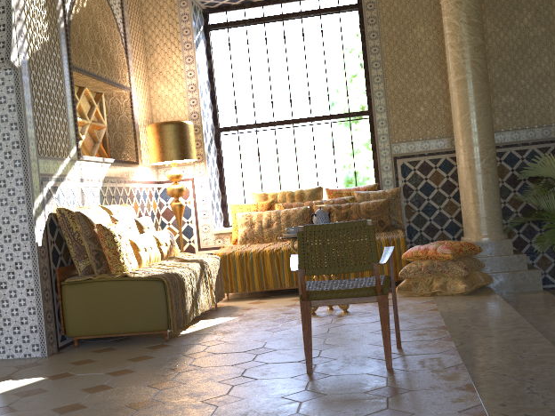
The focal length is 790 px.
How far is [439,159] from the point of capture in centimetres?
1262

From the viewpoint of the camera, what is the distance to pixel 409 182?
12696 mm

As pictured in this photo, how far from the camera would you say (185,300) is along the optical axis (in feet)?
29.5

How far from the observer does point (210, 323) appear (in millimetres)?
9705

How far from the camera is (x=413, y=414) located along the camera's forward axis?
5026 millimetres

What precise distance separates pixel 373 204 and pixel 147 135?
384 centimetres

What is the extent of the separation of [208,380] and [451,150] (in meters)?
7.30

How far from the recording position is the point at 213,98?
46.1 feet

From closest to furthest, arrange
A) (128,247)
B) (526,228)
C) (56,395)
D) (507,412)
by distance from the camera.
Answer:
(507,412) → (56,395) → (128,247) → (526,228)

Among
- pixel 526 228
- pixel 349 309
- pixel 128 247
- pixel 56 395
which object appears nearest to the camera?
pixel 56 395

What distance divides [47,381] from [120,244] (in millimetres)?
2151

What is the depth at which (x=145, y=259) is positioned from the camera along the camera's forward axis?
9455 mm

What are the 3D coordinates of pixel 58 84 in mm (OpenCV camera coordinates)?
(-2637, -1493, 9349)

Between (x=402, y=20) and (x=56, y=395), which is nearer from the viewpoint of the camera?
(x=56, y=395)

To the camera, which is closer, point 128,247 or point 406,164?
point 128,247

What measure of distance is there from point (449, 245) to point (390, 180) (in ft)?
8.38

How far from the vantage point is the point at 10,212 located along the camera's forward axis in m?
8.31

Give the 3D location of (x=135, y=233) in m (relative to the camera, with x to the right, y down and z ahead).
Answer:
(-1.80, 0.32, 9.90)

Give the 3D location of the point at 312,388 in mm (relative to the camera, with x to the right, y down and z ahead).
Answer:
(260, 1351, 5908)

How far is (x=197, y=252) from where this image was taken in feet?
43.2

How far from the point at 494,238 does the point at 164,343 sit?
215 inches

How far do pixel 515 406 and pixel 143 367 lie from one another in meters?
3.56
